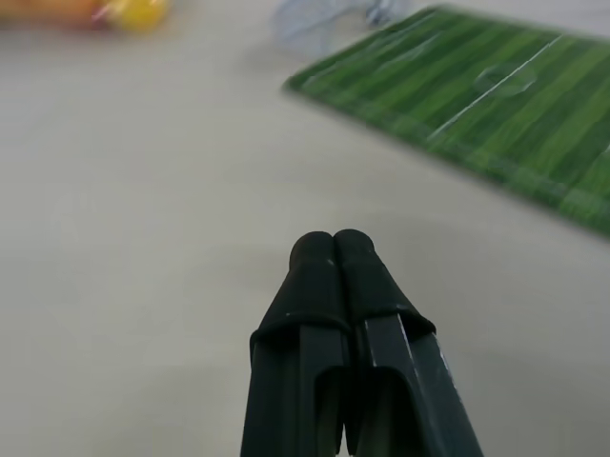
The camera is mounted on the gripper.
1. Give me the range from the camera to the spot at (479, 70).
approx. 10.9 inches
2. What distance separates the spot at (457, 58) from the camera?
approx. 11.5 inches
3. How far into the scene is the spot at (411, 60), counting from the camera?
approx. 11.7 inches
